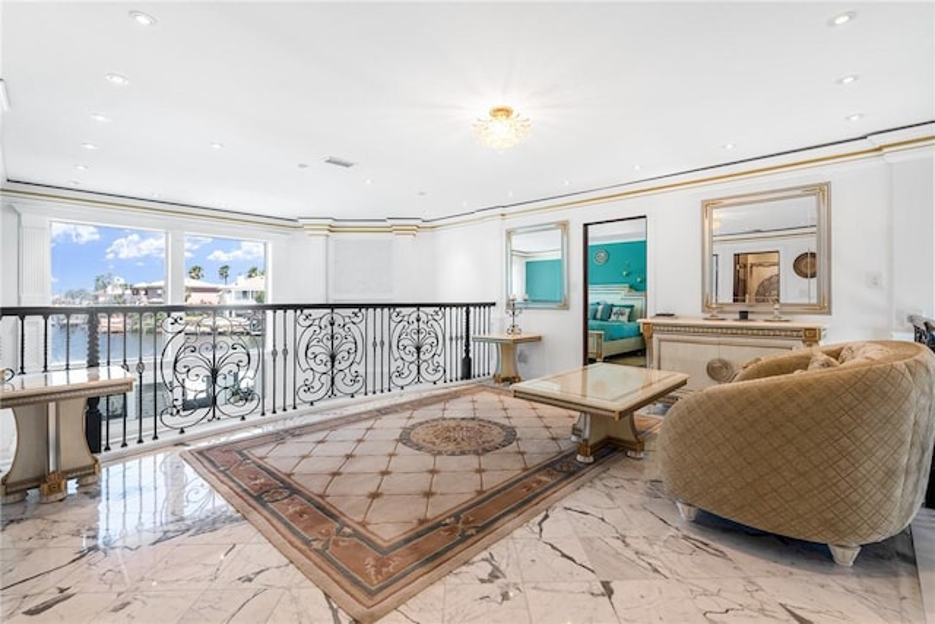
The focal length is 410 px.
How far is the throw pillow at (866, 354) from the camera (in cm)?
204.1
